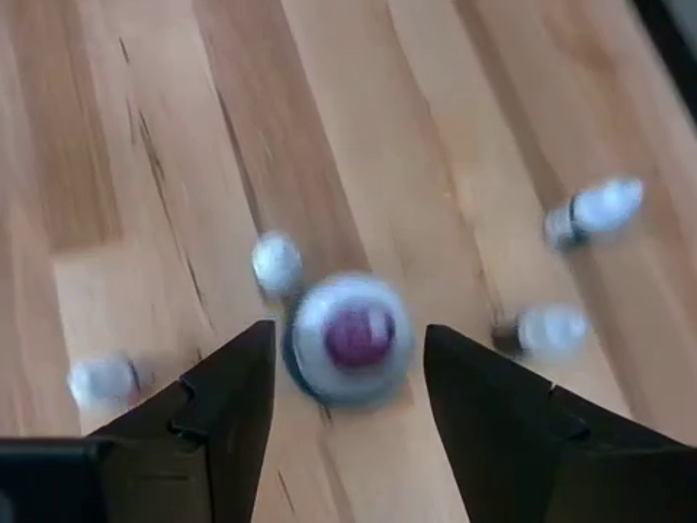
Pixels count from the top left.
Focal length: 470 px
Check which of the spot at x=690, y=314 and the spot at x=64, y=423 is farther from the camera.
the spot at x=690, y=314
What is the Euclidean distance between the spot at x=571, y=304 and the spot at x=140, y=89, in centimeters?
22.2 centimetres
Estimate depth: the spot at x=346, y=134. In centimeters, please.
22.4 centimetres
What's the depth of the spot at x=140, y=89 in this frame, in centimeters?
21.7 centimetres
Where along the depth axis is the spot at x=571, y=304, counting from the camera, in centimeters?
21.6 centimetres
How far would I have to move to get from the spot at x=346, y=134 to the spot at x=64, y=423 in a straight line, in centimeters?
17.3 centimetres
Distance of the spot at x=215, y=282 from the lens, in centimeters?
19.9 centimetres
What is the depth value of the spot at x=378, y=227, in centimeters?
21.4 centimetres
